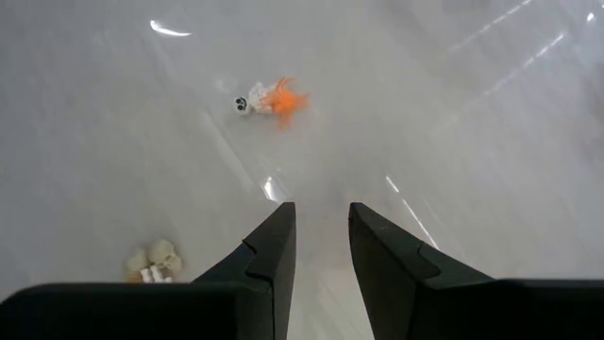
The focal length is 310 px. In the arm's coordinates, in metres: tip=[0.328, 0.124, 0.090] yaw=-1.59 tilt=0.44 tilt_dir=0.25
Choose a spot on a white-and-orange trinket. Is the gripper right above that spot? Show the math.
White-and-orange trinket: at (269, 97)
Going straight down, the gripper lands at: (333, 205)
Offset right in the image ≈ -0.041 m
Offset up in the image ≈ 0.070 m
Image right, in the arm's axes = (cos(yaw), sin(yaw)) = (cos(-1.59), sin(-1.59)) = (-0.019, -1.000)
Image up, in the arm's axes = (-sin(yaw), cos(yaw)) = (1.000, -0.019)
Move = offset right × image right + offset up × image up = -0.041 × (-0.019, -1.000) + 0.070 × (1.000, -0.019) = (0.071, 0.040) m
Goal = tip + move = (0.328, 0.124) + (0.071, 0.040) = (0.399, 0.164) m
Length of the move = √(0.071² + 0.040²) = 0.081 m
Lined up (within 0.02 m)? 0.081 ≥ 0.02, so no
